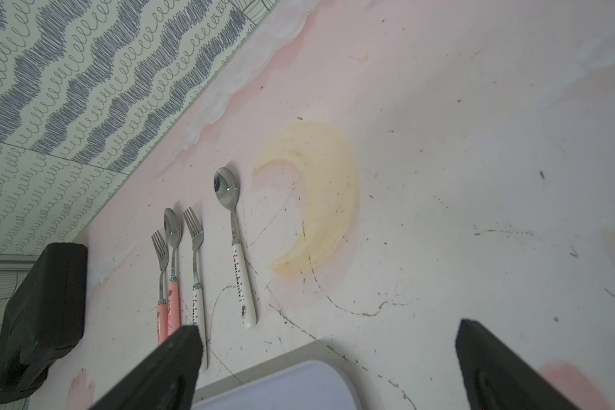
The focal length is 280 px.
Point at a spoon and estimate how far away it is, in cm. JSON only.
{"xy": [225, 182], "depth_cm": 34.0}
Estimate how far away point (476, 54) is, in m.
0.217
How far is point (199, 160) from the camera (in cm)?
41.9
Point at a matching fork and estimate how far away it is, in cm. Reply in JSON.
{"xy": [194, 226], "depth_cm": 37.6}
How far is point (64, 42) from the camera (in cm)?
37.8
